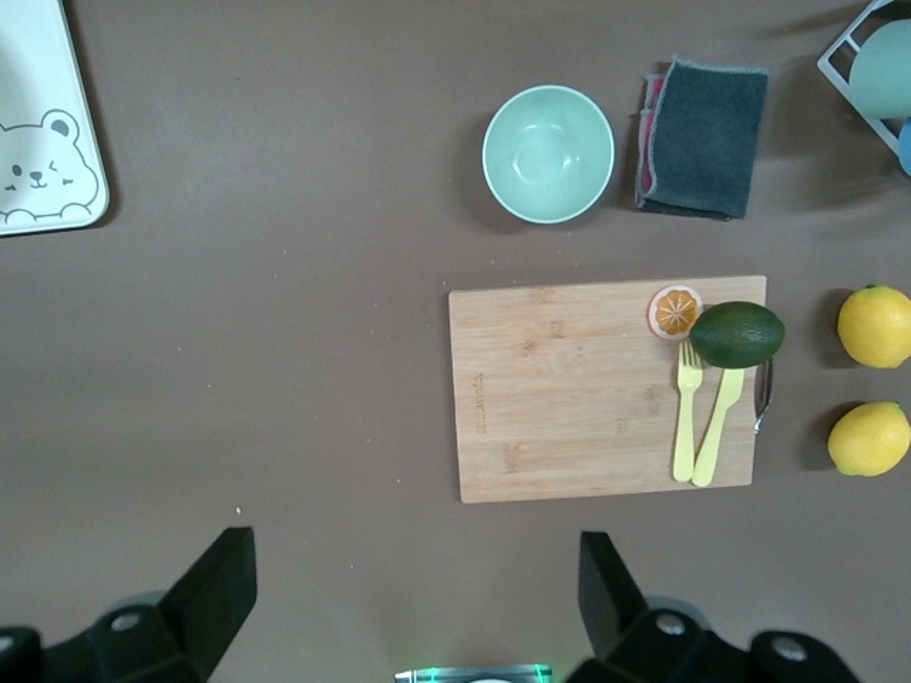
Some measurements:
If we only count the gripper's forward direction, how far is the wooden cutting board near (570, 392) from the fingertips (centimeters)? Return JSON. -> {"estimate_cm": 42}
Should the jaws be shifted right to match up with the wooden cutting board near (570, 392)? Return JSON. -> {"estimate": true}
